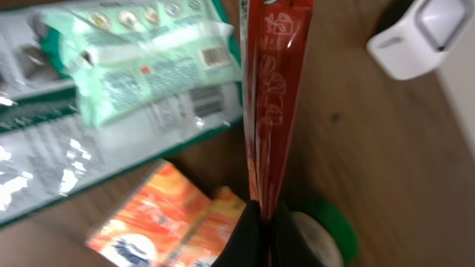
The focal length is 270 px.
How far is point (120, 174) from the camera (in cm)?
20.2
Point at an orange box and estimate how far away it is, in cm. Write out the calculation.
Position in the image: (140, 236)
Edge pixels: (126, 202), (174, 247)
Size in pixels = sqrt((174 - 126)^2 + (247 - 202)^2) = 66 px
Physical size: about 4.9 cm
Depth = focal length * physical size / size in pixels = 270 * 4.9 / 66 = 20.0 cm
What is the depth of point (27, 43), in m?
0.176
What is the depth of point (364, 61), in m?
0.375
